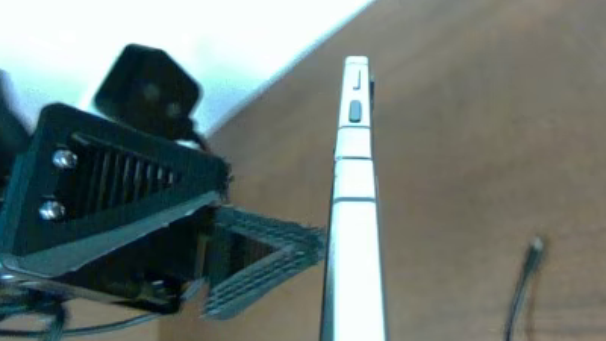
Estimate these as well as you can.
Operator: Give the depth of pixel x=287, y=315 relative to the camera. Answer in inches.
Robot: 24.7
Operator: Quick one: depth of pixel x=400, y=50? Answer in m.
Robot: 0.544
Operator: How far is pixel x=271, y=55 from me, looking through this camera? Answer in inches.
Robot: 28.2
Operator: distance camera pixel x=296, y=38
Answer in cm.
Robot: 67.8
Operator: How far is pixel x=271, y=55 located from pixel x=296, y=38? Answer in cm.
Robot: 5.3
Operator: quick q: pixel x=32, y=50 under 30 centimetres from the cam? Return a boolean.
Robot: False
